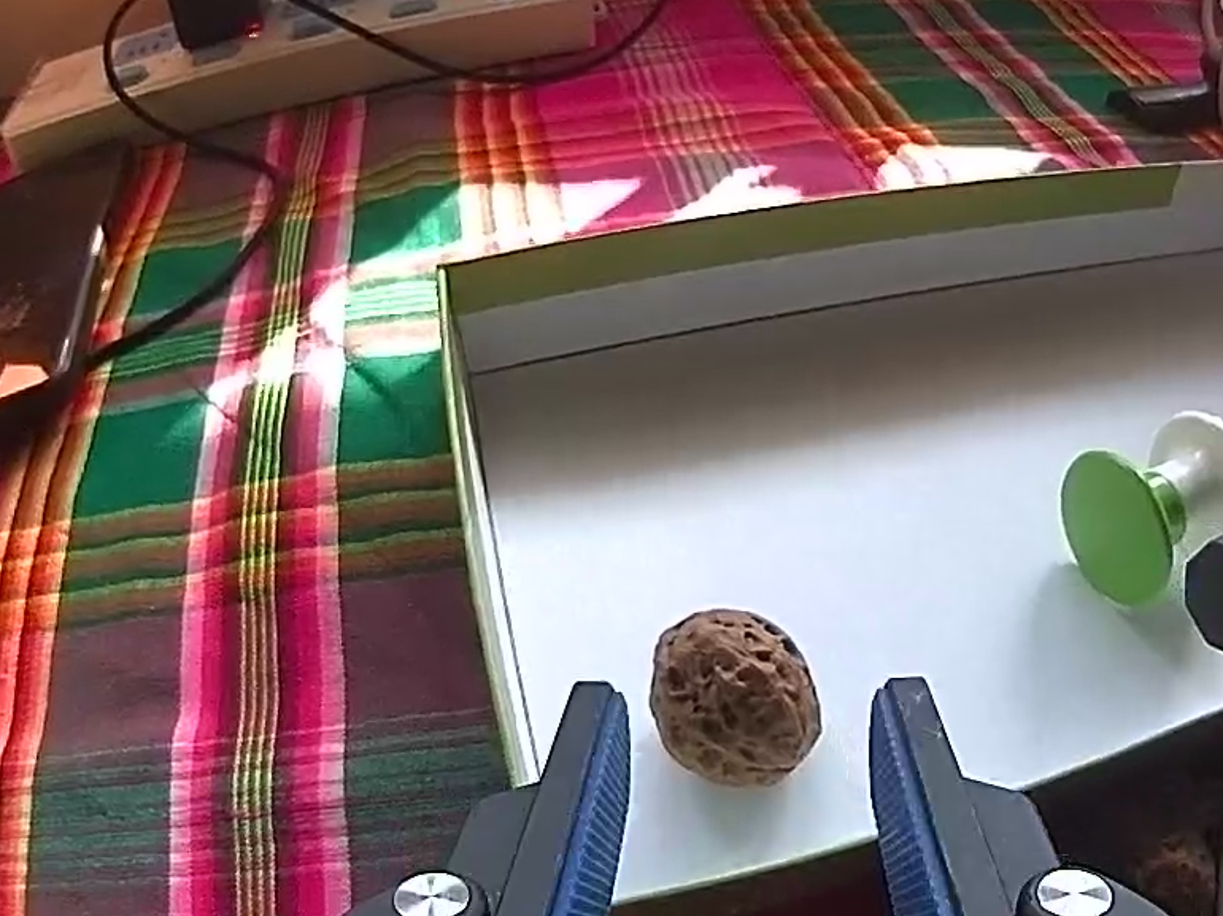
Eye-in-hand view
Asked to hand over the right-hand one of the two as seen in the picture, which would you give, the dark phone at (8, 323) or the walnut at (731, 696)?
the walnut
A person stands opposite the camera, facing it. Is 'reach right from the dark phone' the right advice for getting the walnut?
no
Reading the photo row by row from the top, which of the dark phone or the walnut would you reach first?
the dark phone
With one ping from a sonar on the camera, would it pick up the echo off the walnut before the one off the dark phone?
yes
If the gripper always grabs whichever remaining object is closest to the camera, would it grab the dark phone earlier than the walnut?
no
